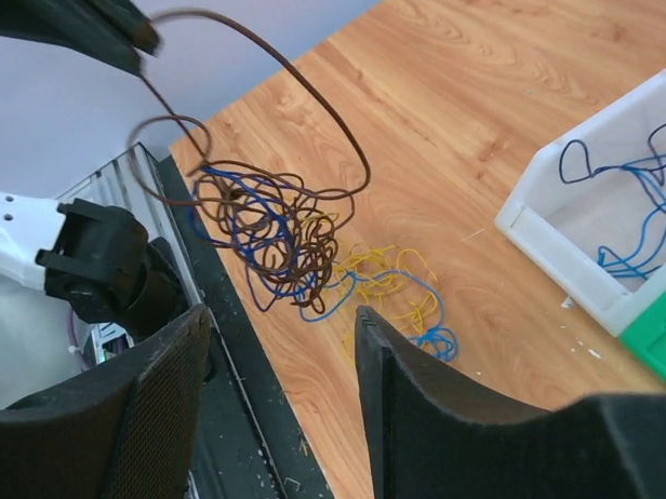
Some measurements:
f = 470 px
The white plastic bin located at (600, 210) lies to the gripper's right.
Along the tool axis, the white plastic bin located at (600, 210) sits beyond the tool tip by 19 centimeters.
